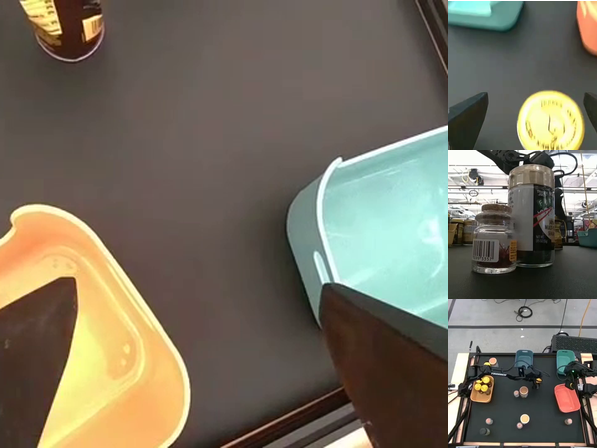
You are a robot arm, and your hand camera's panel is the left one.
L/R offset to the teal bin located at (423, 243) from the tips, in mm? Right by 190 millimetres
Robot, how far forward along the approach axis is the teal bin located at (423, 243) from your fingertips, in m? 0.190 metres
